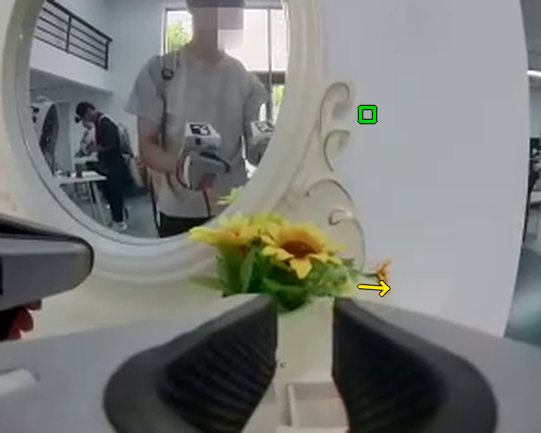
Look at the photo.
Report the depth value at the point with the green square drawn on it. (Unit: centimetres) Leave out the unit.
34
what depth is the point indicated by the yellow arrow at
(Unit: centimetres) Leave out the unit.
24
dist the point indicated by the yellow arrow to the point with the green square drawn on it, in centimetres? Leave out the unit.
23
